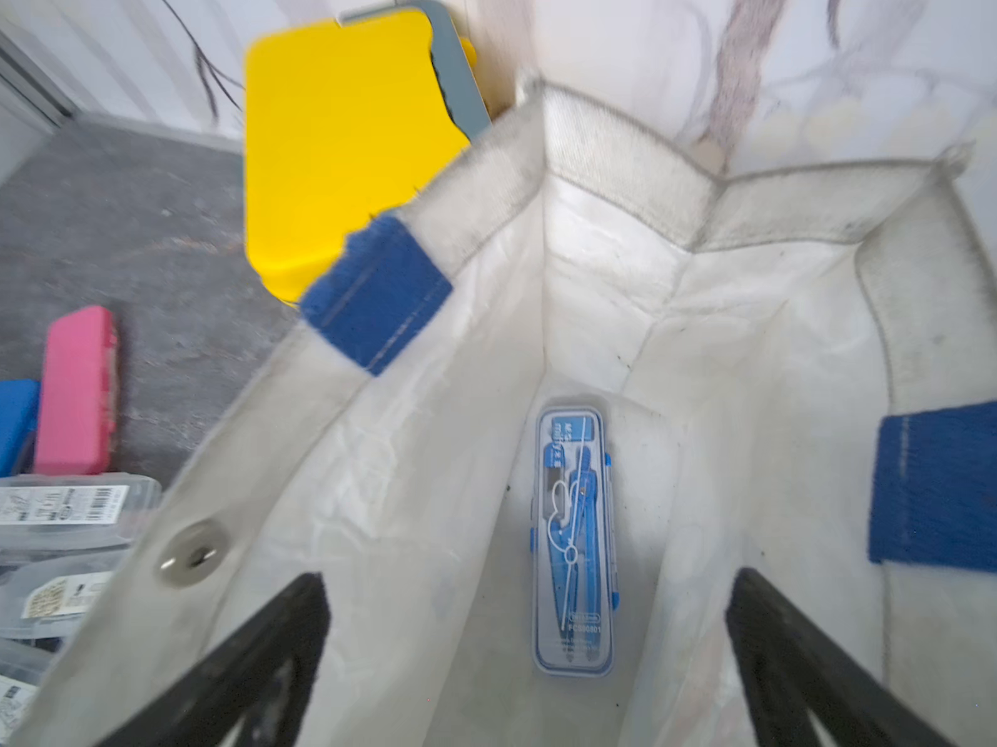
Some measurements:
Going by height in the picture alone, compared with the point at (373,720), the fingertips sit higher.
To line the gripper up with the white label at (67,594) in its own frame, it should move 29.2 cm left and 15.8 cm down.
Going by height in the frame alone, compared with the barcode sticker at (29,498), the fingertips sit lower.
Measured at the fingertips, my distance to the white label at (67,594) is 35.1 cm.
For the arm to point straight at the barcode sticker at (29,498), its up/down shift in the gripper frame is 13.2 cm down.
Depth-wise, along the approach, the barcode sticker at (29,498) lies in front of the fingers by 16.7 cm.
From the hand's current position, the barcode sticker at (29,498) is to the left.
